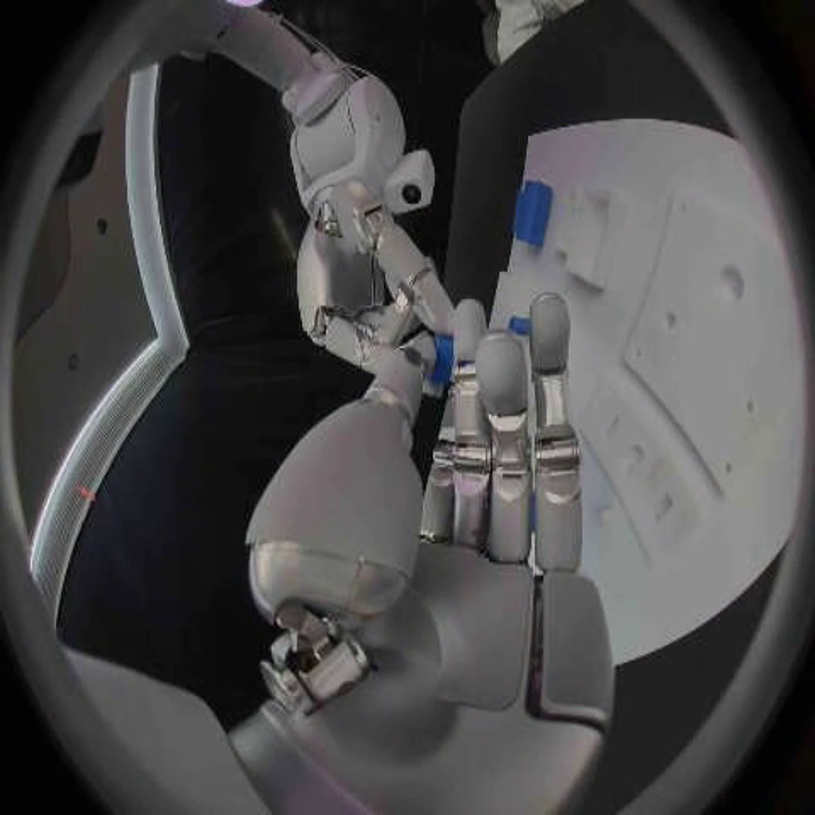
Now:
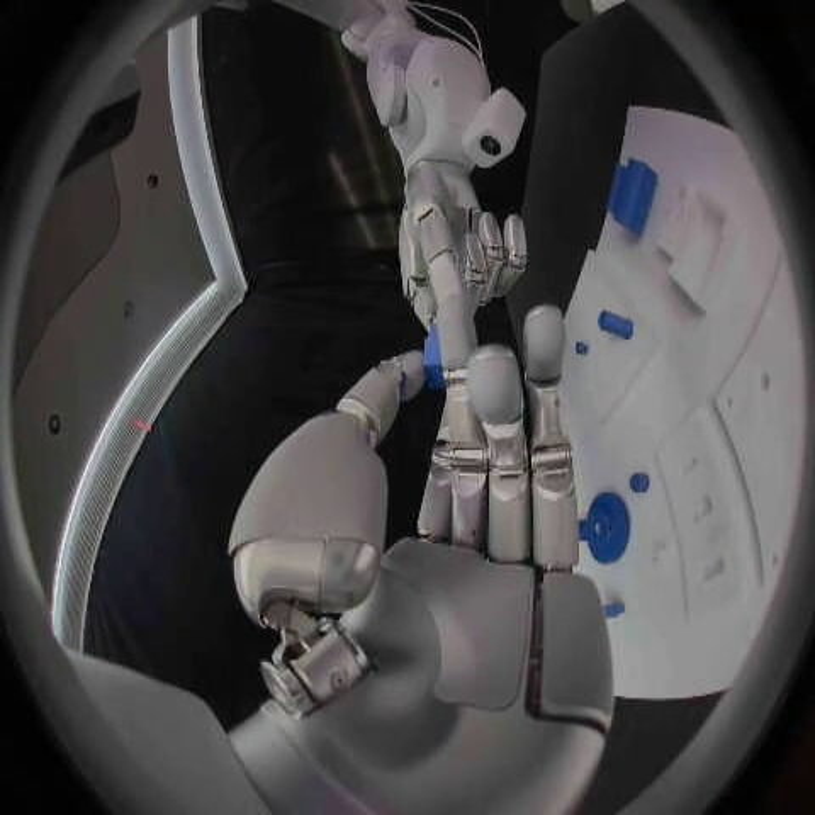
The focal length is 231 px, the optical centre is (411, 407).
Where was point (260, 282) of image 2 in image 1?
[201, 340]
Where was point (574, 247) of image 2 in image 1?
[490, 272]
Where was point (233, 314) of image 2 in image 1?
[175, 373]
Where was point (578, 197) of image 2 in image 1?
[490, 228]
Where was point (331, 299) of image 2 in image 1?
[273, 355]
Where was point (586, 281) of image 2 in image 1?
[500, 299]
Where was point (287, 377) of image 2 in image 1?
[231, 437]
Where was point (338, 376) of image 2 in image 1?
[282, 431]
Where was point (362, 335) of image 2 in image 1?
[304, 388]
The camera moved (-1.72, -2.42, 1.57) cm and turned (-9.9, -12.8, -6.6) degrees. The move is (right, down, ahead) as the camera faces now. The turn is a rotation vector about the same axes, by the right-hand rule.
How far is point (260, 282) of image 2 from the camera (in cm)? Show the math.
In image 1: (201, 340)
Lens distortion: too large to triangulate
Depth by eye: about 125.3 cm
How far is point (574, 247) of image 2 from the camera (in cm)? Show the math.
In image 1: (490, 272)
Lens distortion: too large to triangulate
Depth by eye: about 26.3 cm
